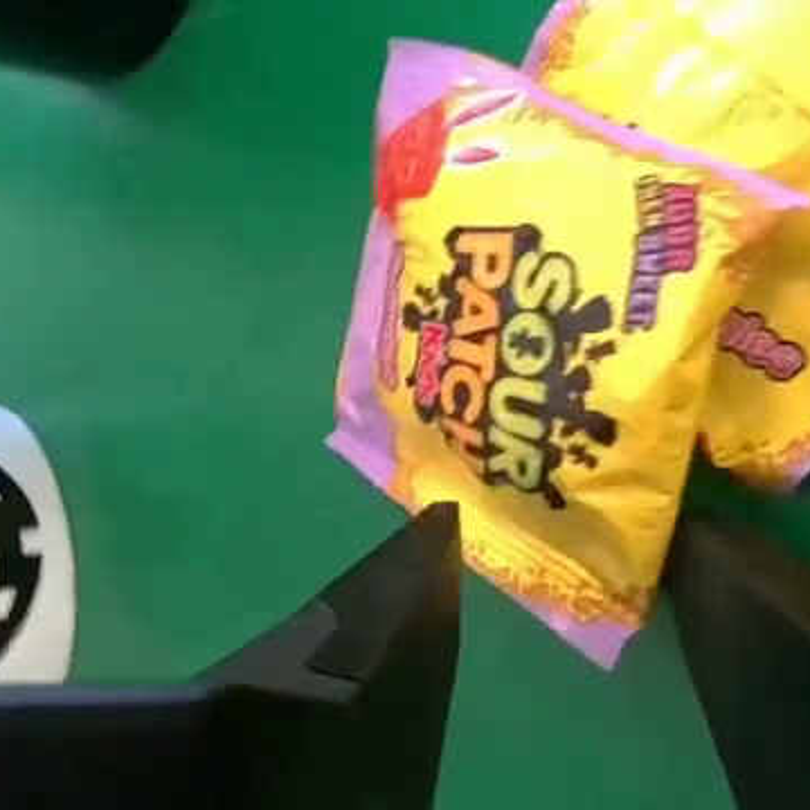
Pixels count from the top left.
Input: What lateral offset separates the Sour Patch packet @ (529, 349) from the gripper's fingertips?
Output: Left 0.8 cm
